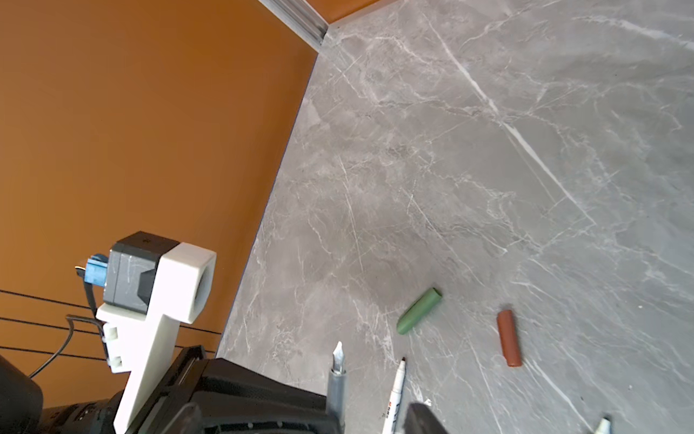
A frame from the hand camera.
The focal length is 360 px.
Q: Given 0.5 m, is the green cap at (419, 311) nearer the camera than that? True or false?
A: true
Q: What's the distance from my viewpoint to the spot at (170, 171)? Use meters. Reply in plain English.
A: From the lens, the spot at (170, 171) is about 0.601 m away.
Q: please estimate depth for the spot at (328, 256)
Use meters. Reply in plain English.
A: The spot at (328, 256) is at a depth of 0.511 m.
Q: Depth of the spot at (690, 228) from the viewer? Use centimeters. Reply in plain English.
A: The z-distance from the camera to the spot at (690, 228) is 28.3 cm.
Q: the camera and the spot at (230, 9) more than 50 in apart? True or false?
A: false
